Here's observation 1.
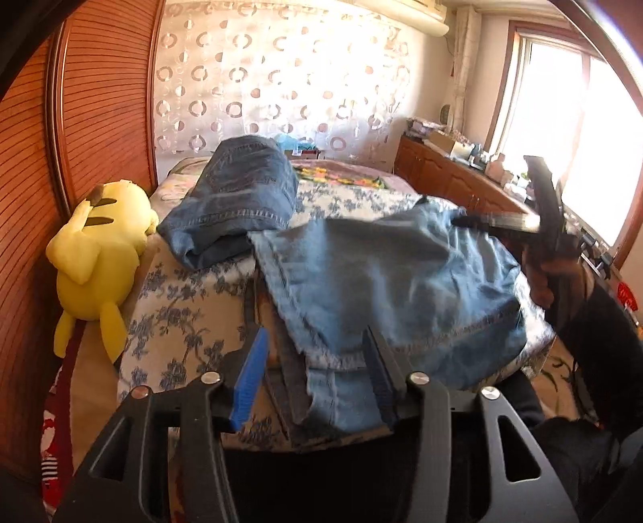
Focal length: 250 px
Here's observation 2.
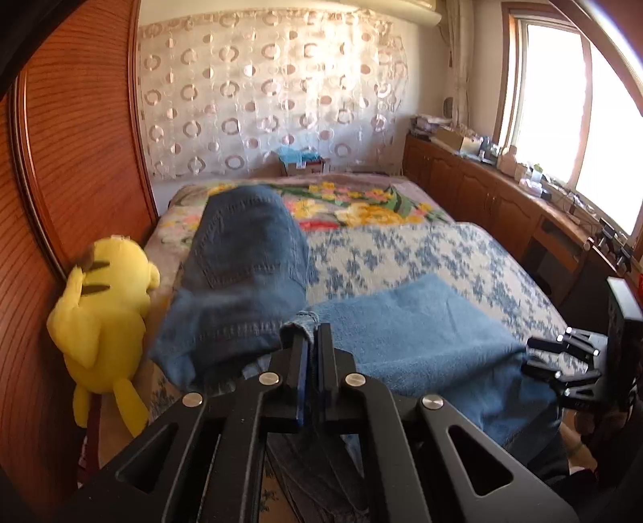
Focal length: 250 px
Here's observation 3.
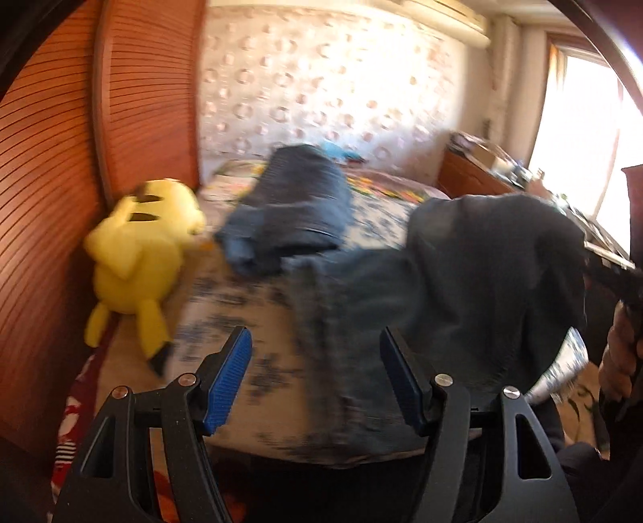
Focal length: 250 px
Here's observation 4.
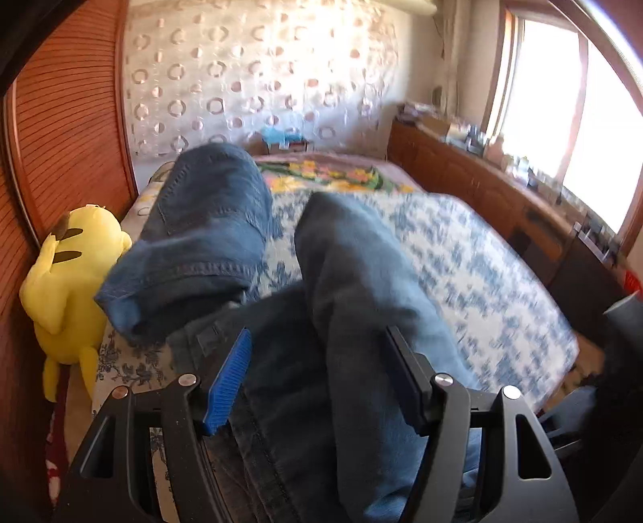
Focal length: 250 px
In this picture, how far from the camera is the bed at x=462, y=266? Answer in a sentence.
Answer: It's about 32.2 cm away.
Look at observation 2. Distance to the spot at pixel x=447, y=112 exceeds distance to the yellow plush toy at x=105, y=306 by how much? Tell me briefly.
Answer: Approximately 129.6 cm.
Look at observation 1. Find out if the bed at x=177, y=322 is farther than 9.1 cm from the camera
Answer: yes
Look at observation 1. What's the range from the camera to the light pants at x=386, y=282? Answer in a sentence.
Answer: I'd say 22.8 cm.
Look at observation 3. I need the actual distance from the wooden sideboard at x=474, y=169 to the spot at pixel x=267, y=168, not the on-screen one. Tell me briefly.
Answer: ~184.3 cm
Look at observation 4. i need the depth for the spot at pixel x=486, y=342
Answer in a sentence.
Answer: I'd say 23.0 cm.
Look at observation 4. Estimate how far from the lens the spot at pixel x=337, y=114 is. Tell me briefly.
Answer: Close to 169.1 cm.
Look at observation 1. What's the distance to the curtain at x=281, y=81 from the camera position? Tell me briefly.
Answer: About 145.7 cm from the camera.
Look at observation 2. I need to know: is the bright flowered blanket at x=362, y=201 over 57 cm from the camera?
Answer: yes
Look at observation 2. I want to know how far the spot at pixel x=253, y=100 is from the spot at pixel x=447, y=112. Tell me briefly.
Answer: Estimated: 166.7 cm.
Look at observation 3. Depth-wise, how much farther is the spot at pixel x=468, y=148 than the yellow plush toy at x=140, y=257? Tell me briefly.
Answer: Around 119.7 cm deeper.
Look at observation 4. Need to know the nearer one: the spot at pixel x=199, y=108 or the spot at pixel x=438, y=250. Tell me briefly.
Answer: Closer: the spot at pixel x=438, y=250
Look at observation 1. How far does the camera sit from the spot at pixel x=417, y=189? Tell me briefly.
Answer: Estimated at 187.1 cm.
